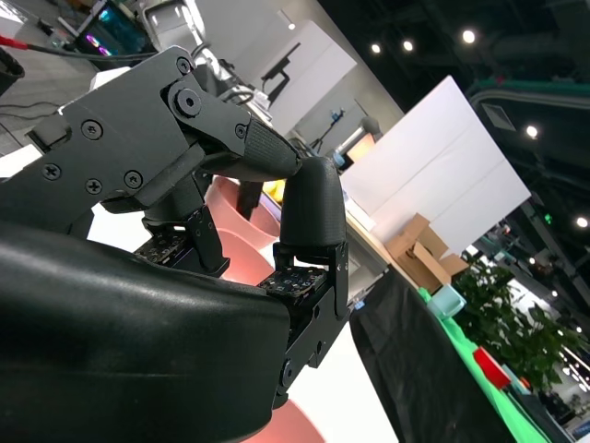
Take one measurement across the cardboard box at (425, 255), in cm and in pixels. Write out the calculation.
Physical size ≈ 39.0 cm
Opposite edges: (403, 231), (450, 283)
Size in pixels = √((450 − 403)² + (283 − 231)²) = 70 px
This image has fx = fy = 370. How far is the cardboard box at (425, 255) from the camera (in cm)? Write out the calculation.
Distance from the camera = focal length × physical size / size in pixels = 370 × 39.0 / 70 = 206.1 cm
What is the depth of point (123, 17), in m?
2.529
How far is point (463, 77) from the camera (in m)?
4.184
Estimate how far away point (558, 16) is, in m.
2.403
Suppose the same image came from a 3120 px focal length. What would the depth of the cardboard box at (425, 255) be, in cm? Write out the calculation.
Distance from the camera = focal length × physical size / size in pixels = 3120 × 39.0 / 70 = 1738.3 cm
